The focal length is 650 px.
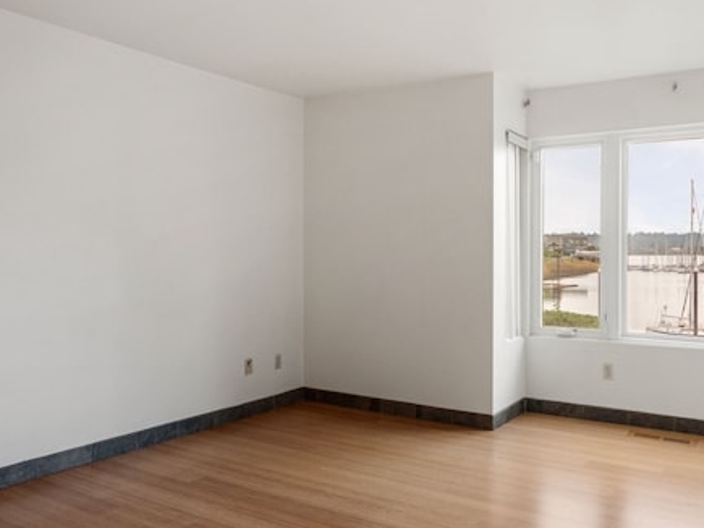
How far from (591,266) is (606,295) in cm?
25

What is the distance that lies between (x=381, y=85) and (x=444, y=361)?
2174 millimetres

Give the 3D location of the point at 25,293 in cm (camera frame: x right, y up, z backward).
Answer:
(-178, -16, -365)

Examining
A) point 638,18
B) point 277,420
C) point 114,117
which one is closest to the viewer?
point 638,18

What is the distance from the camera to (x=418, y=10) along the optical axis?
3.40 m

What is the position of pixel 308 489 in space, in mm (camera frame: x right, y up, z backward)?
(-230, -1210, -3511)

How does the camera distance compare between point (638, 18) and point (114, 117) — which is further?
point (114, 117)

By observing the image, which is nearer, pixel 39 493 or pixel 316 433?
pixel 39 493

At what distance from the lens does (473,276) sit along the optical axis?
4683 mm

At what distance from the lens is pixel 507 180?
484 centimetres

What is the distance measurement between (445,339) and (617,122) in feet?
6.75

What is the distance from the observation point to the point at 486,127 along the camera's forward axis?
461 centimetres

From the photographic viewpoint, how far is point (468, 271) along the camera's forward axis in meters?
4.71

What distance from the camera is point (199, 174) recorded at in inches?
184

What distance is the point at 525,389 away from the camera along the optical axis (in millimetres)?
5113

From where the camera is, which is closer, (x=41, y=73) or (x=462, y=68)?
(x=41, y=73)

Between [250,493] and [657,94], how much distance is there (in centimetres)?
381

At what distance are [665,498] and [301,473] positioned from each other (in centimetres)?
197

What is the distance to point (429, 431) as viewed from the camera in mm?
4601

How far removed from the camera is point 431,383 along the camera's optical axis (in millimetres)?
4904

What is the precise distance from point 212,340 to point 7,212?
1.69 m

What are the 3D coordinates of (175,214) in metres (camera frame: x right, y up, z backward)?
(-1.20, 0.34, -4.51)

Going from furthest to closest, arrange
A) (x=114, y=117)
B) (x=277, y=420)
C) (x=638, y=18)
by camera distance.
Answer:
(x=277, y=420), (x=114, y=117), (x=638, y=18)
